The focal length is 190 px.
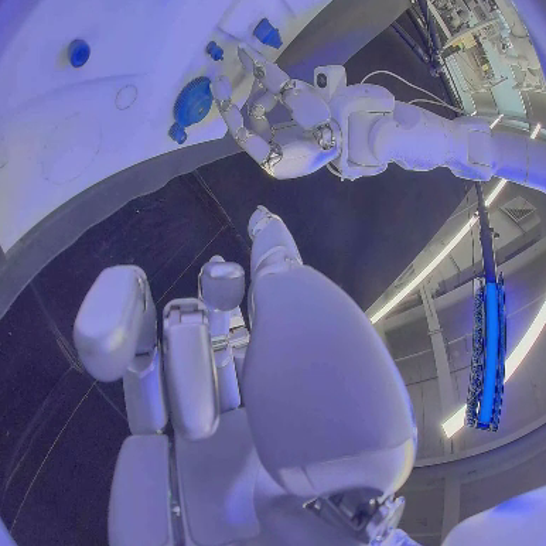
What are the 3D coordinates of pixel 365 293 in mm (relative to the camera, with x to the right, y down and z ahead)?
(584, 97, 1127)

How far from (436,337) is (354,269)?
5.603 feet

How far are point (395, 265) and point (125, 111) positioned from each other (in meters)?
1.251

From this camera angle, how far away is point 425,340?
211.2 centimetres

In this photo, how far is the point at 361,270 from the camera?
1.050m

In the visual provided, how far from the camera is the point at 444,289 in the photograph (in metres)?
2.119

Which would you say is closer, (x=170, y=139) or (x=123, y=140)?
(x=123, y=140)

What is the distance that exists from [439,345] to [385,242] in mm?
1636

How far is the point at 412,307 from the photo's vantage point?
2600mm

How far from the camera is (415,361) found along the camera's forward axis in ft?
6.863

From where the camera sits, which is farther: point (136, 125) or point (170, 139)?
point (170, 139)

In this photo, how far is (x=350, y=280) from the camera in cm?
108.4

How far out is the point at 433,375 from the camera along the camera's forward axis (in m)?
1.744

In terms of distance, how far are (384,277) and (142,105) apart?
4.073 feet

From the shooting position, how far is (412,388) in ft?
6.343

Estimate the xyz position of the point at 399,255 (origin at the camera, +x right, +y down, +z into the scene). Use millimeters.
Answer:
(742, -94, 986)

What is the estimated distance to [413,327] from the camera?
2387 mm

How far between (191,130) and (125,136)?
0.132 m

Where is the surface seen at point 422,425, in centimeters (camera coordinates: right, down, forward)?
(178.7, 140.7, 156.8)

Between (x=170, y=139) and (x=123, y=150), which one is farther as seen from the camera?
(x=170, y=139)

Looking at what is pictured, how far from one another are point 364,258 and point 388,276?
0.721 ft
